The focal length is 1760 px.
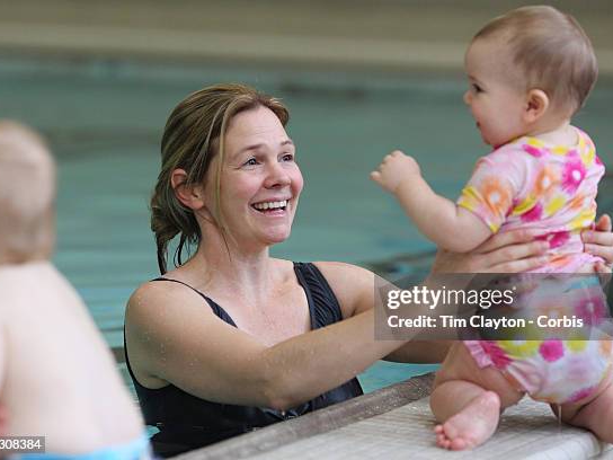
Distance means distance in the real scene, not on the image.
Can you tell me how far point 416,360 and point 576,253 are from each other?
1440 mm

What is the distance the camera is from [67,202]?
466 inches

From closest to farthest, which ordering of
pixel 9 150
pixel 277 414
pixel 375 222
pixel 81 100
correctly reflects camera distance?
1. pixel 9 150
2. pixel 277 414
3. pixel 375 222
4. pixel 81 100

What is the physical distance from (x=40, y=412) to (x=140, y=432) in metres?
0.26

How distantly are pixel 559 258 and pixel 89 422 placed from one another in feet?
4.60

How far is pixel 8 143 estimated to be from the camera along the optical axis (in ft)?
8.91

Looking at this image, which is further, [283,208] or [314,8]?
[314,8]

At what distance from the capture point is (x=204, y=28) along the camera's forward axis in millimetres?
20732

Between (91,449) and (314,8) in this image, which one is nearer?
(91,449)

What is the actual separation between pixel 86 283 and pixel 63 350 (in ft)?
20.3

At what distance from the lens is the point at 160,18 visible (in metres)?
20.7

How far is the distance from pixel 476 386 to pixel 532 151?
22.7 inches

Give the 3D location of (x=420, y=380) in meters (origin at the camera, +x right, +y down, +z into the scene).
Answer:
(0.31, 0.41, 4.81)

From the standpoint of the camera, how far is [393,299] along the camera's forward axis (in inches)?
165

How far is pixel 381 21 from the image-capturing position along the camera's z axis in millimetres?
21175

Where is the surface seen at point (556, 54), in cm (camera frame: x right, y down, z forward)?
(52, -37, 367)

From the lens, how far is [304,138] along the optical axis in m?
15.9

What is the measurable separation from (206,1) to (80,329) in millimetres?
18400

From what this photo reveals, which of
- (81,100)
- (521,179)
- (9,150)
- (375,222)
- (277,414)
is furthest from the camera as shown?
(81,100)

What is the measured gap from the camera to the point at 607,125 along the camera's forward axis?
1708 centimetres

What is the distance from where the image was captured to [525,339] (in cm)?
383

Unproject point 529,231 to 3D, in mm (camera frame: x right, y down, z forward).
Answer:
(479, 4, 3792)

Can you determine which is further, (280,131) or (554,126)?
(280,131)
